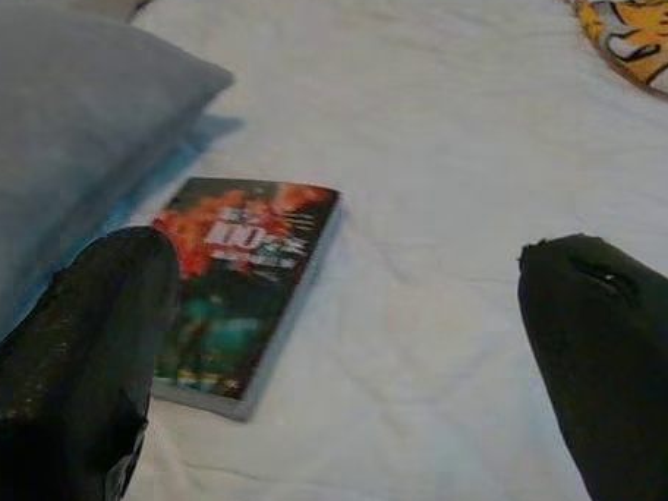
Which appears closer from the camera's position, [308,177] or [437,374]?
[437,374]

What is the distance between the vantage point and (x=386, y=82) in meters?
0.638

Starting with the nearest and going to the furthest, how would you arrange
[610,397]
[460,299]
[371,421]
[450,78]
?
1. [610,397]
2. [371,421]
3. [460,299]
4. [450,78]

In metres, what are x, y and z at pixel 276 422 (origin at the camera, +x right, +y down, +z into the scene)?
(-0.033, 0.097, 0.341)

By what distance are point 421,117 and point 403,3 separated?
32.4 centimetres

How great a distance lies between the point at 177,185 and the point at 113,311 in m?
0.455

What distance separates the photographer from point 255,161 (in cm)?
53.5

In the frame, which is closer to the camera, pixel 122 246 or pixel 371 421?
pixel 122 246

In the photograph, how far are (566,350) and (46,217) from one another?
372mm

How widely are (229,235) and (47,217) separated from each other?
0.408 feet

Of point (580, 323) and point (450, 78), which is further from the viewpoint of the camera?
point (450, 78)

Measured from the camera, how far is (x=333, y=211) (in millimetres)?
446

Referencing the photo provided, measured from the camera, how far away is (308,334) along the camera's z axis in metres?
0.380

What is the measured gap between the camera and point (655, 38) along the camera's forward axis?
2.029 ft

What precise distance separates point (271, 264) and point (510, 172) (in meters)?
0.219

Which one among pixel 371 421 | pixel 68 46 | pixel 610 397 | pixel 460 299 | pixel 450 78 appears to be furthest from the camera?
pixel 450 78

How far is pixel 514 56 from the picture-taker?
2.172 feet

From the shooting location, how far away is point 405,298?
15.72 inches

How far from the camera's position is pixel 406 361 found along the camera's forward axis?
363 millimetres

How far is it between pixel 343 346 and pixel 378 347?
0.021m

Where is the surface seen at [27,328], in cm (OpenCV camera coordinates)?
(-3.5, 0.9, 6.7)

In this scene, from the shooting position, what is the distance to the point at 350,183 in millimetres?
500

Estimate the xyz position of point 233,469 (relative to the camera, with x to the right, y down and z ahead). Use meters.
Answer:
(-0.055, 0.120, 0.330)
